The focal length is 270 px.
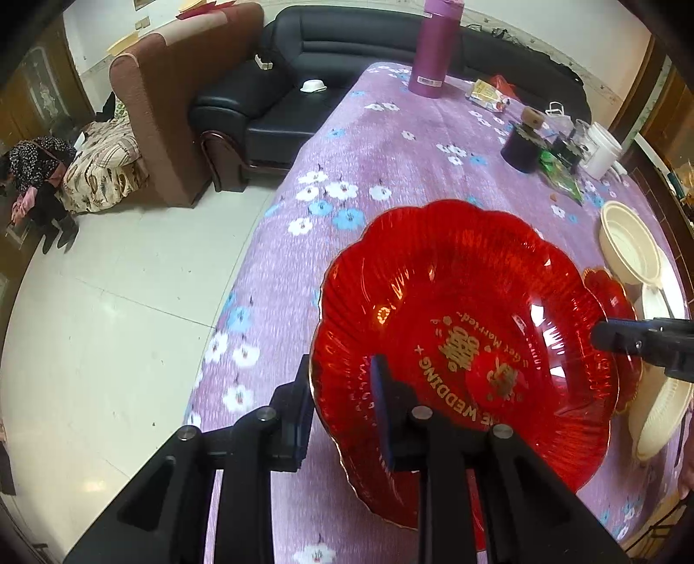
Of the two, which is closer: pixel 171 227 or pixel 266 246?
pixel 266 246

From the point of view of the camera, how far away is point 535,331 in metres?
0.16

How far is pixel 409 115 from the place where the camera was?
32.4cm

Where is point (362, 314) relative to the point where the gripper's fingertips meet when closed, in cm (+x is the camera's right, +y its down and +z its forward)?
(0.9, -2.3, 1.0)

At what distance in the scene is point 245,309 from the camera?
0.18 meters

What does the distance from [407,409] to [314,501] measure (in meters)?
0.11

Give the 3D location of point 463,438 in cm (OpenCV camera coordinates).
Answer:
(3.6, 4.5, 6.8)

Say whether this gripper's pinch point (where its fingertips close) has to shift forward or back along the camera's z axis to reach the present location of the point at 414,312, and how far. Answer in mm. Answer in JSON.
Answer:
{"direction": "forward", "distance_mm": 28}

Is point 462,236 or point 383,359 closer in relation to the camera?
point 383,359

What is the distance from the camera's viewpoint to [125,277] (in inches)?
40.03

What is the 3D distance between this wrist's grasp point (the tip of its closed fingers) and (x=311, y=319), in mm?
59

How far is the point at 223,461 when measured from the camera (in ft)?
0.20

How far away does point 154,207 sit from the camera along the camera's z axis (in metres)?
1.20

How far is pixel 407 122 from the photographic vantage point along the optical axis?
308 millimetres

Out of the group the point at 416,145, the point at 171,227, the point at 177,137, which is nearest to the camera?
the point at 416,145

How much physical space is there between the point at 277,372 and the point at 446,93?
549mm

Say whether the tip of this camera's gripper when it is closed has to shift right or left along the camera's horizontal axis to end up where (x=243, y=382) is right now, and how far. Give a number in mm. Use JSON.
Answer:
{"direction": "left", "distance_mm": 68}

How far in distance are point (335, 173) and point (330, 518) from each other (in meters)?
0.28

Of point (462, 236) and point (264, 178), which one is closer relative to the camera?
point (462, 236)

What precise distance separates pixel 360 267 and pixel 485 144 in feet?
1.11

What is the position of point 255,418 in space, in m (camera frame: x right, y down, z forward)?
(-0.029, 0.040, 0.075)

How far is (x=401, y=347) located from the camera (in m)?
0.15

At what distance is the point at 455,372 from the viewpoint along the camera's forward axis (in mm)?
149

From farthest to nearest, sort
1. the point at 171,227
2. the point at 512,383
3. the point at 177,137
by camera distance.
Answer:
1. the point at 171,227
2. the point at 177,137
3. the point at 512,383

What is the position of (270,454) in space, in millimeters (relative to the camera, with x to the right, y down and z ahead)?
(-22, 47, 65)

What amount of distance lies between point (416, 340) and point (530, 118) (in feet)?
1.14

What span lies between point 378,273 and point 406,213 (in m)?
0.04
